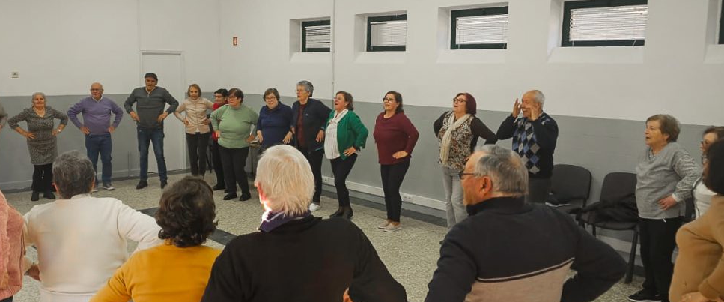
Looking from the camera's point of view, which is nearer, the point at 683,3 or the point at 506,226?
the point at 506,226

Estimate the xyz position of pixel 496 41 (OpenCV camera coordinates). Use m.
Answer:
(1.45, -1.18, 7.14)

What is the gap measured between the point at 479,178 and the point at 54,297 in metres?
1.66

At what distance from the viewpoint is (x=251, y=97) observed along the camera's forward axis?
9904 mm

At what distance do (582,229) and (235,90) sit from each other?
254 inches

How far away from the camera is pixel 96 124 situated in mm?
8381

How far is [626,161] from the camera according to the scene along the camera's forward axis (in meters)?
5.88

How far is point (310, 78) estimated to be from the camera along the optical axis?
29.3 ft

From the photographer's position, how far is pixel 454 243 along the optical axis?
193cm

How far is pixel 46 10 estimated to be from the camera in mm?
8625

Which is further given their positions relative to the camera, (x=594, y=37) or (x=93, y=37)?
(x=93, y=37)

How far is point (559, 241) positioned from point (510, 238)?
0.59ft

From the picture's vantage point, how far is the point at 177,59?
32.8ft

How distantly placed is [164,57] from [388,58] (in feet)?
12.7

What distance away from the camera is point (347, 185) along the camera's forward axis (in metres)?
8.72

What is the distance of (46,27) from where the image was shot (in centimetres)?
864

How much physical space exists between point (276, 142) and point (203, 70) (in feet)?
10.5

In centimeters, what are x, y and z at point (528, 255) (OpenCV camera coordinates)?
(49, 31, 194)

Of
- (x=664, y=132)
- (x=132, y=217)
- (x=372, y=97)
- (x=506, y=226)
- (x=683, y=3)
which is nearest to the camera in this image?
(x=506, y=226)

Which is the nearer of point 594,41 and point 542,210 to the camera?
point 542,210

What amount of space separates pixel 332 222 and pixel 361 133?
509 cm

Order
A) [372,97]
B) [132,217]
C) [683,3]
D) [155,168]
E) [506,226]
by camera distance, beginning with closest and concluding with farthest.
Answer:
[506,226]
[132,217]
[683,3]
[372,97]
[155,168]

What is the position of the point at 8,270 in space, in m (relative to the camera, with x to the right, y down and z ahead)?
(-1.30, 0.44, 2.30)
